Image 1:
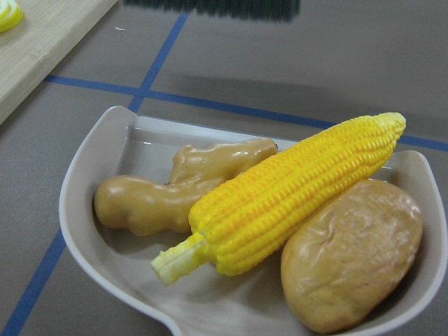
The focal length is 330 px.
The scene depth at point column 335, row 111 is 0.293 meters.
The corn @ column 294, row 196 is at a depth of 0.185 meters.
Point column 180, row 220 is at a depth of 0.199 meters.
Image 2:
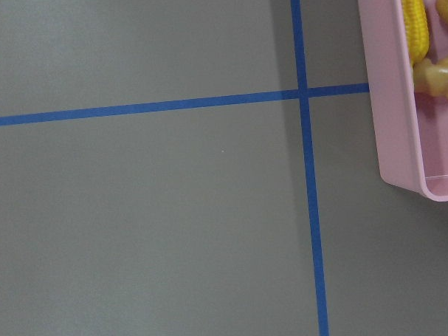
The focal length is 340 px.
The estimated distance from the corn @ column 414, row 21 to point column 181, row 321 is 0.376 meters.
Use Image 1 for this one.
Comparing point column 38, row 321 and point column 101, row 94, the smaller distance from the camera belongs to point column 38, row 321.
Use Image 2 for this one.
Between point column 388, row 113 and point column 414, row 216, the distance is 0.122 meters.
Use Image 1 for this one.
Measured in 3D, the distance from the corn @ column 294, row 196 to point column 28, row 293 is 0.171 meters.
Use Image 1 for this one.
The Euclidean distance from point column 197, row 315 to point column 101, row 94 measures 0.213 meters.
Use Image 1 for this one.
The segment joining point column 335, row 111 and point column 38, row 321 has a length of 0.272 meters.
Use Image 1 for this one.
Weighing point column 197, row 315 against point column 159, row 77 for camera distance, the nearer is point column 197, row 315.
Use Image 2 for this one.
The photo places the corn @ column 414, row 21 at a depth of 0.311 meters.
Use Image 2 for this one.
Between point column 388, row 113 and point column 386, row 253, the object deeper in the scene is point column 386, row 253.
